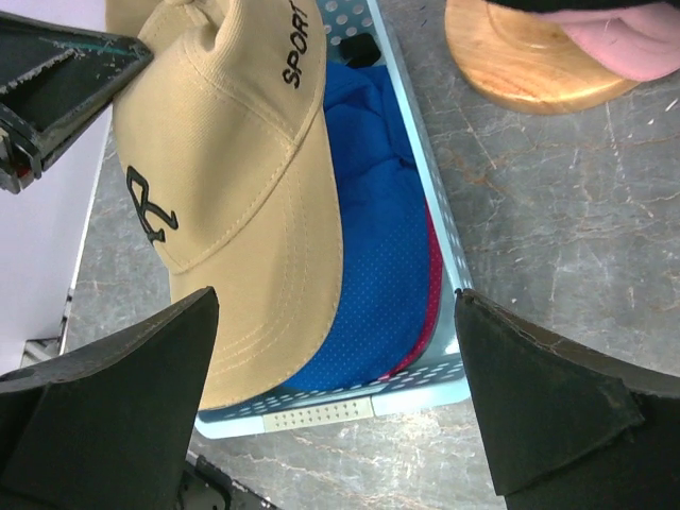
Please check if the fingers are aligned to the tan cap seen at column 220, row 122 within 0.029 meters. No
I'm aiming for the tan brim seen at column 274, row 276: left or right from here? Left
Would lining up on the blue fabric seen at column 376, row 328 mean heading right? Yes
how much left or right till im lined up with the pink cap seen at column 633, row 41 0.148 meters to the right
